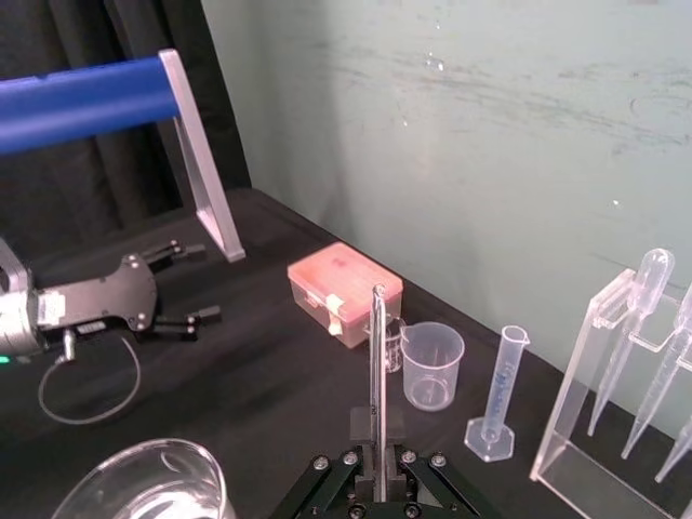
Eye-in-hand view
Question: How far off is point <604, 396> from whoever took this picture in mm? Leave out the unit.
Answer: 277

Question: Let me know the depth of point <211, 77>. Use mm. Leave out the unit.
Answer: 866

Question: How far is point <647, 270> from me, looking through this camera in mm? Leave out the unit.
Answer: 219

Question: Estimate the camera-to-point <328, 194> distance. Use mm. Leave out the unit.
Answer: 1173

